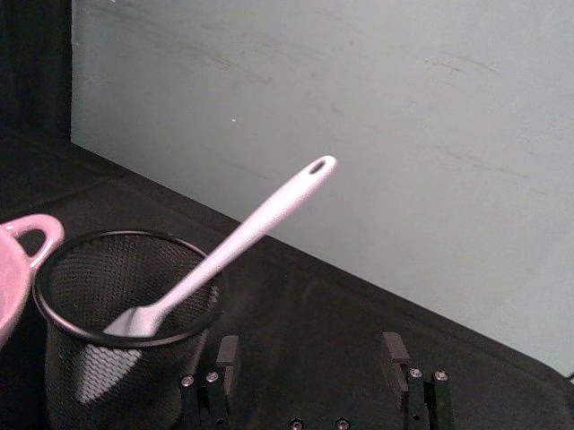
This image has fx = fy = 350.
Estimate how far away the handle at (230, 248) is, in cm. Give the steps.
True size ~ 13.1 cm
Edge pixels: (160, 311), (334, 157)
Size in pixels = sqrt((334 - 160)**2 + (311 - 157)**2) = 232 px
Distance from the camera = focal length * true size / size in pixels = 350 * 13.1 / 232 = 19.8 cm
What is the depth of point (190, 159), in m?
0.80
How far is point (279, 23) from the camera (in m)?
0.64
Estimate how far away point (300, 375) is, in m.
0.30
